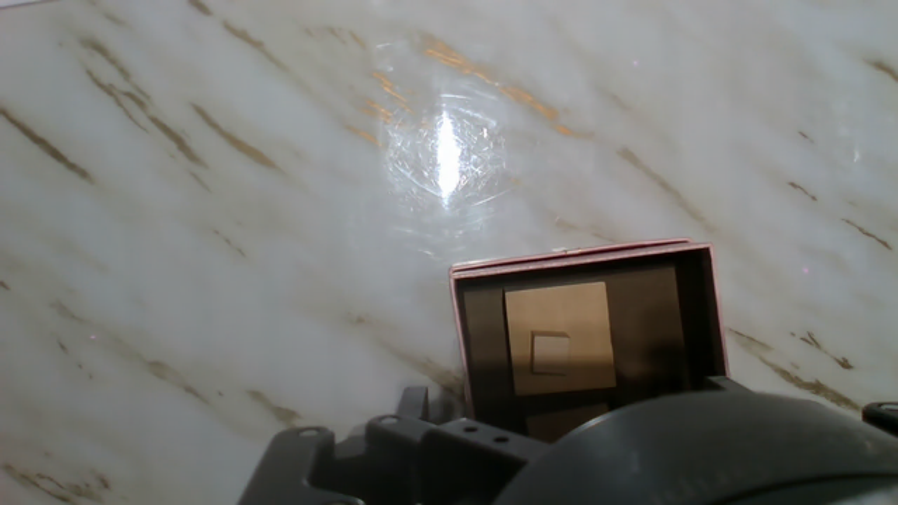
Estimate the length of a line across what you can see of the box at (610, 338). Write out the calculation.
True size ~ 14.6 cm
Endpoints: (464, 357), (720, 324)
Apparent size = sqrt((720 - 464)**2 + (357 - 324)**2) = 258 px
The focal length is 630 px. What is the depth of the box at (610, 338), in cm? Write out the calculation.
Depth = focal length * true size / apparent size = 630 * 14.6 / 258 = 35.7 cm
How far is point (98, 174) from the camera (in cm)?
42.8
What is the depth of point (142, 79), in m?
0.427
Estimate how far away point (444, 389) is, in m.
0.428
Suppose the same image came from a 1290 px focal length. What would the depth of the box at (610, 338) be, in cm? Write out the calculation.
Depth = focal length * true size / apparent size = 1290 * 14.6 / 258 = 73.0 cm
